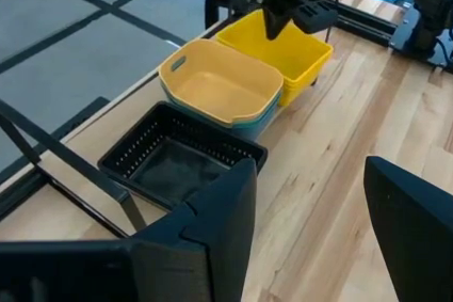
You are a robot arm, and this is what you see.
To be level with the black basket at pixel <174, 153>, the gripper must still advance 327 mm.
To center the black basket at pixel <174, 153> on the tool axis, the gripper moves 153 mm left and 156 mm down.
